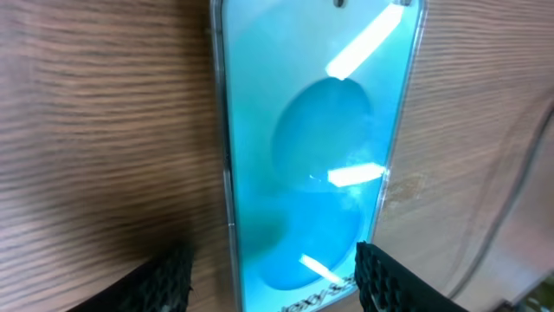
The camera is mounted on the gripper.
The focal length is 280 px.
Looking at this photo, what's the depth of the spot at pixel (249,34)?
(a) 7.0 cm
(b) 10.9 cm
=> (a) 7.0 cm
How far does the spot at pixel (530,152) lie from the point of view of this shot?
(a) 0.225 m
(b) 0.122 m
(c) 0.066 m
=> (a) 0.225 m
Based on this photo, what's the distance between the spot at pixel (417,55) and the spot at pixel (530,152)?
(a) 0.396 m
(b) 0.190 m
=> (b) 0.190 m
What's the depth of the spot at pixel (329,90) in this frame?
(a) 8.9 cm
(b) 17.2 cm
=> (a) 8.9 cm
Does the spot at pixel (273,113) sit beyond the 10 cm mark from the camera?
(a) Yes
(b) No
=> (b) No
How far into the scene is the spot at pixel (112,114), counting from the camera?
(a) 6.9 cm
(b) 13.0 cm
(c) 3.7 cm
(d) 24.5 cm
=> (a) 6.9 cm
